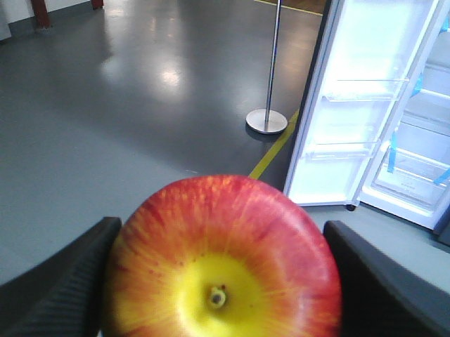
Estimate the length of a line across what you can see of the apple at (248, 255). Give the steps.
True size ≈ 6.2 cm
Edges: (110, 255), (332, 255)
Size in the image = 332 - 110 = 222 px
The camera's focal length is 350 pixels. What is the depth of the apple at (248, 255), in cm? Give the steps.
Depth = focal length × true size / size in the image = 350 × 6.2 / 222 = 9.8 cm
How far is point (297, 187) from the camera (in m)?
1.577
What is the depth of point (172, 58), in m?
3.026
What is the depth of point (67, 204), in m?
1.664
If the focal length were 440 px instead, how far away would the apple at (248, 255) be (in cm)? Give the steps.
Depth = focal length × true size / size in the image = 440 × 6.2 / 222 = 12.3 cm
